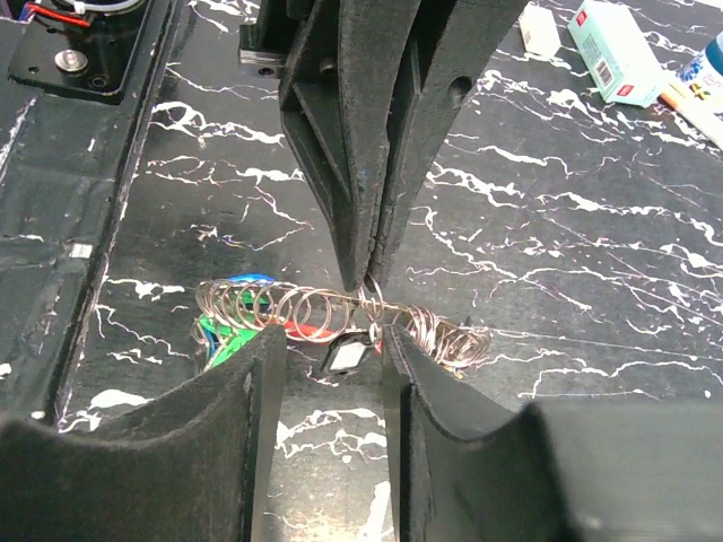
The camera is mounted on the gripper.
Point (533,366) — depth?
about 32.4 centimetres

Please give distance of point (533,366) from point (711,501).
about 31.2 centimetres

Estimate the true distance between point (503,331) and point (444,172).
about 13.3 centimetres

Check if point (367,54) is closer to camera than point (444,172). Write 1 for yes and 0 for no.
1

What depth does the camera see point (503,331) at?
about 33.0 centimetres

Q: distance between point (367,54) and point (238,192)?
about 20.7 centimetres

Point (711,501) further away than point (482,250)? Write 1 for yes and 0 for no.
0

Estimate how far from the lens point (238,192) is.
about 32.6 centimetres

